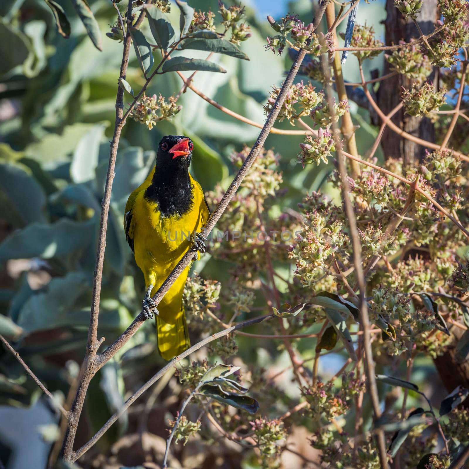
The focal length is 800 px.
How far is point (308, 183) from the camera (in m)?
0.930
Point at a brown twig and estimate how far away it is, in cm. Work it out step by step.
Location: (159, 376)
Endpoints: (72, 458), (272, 314)
Size in pixels = √((272 − 72)² + (458 − 314)²) = 246 px
Actual size ≈ 18.4 cm
Depth = focal length × actual size ÷ size in pixels = 800 × 18.4 ÷ 246 = 59.8 cm
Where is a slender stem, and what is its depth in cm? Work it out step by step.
Location: (100, 262)
Endpoints: (67, 459), (129, 6)
Size in pixels = √((129 − 67)² + (459 − 6)²) = 457 px
Actual size ≈ 33.8 cm
Depth = focal length × actual size ÷ size in pixels = 800 × 33.8 ÷ 457 = 59.2 cm
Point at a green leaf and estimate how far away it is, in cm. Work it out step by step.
Location: (54, 303)
Endpoints: (23, 328), (88, 278)
Size in pixels = √((88 − 23)² + (328 − 278)²) = 82 px
Actual size ≈ 8.5 cm
Depth = focal length × actual size ÷ size in pixels = 800 × 8.5 ÷ 82 = 82.9 cm
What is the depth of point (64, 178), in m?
0.990
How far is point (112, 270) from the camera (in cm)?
88.8
